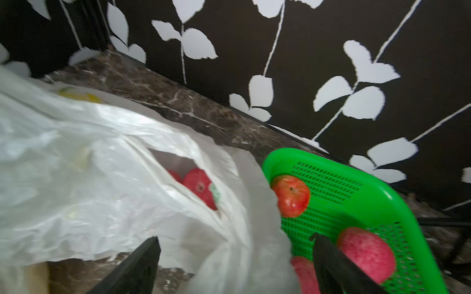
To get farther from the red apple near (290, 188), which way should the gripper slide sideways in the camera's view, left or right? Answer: left
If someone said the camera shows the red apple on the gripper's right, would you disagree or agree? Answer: agree
